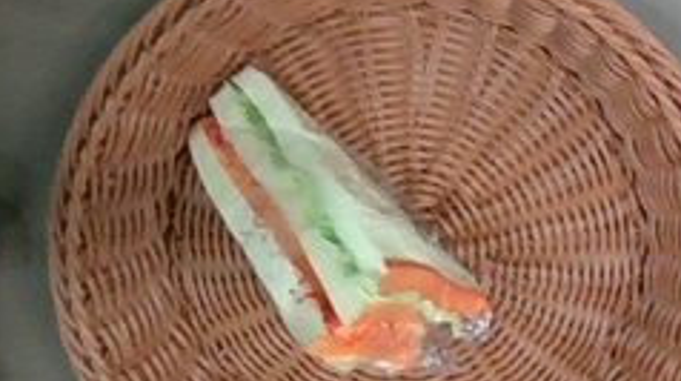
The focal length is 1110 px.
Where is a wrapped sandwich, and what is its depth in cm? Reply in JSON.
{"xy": [330, 222], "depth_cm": 43.3}
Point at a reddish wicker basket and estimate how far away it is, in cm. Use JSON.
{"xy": [616, 376], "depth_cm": 49.8}
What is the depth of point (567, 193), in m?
0.493
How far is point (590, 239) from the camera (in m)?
0.497
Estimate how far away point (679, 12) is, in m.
0.491
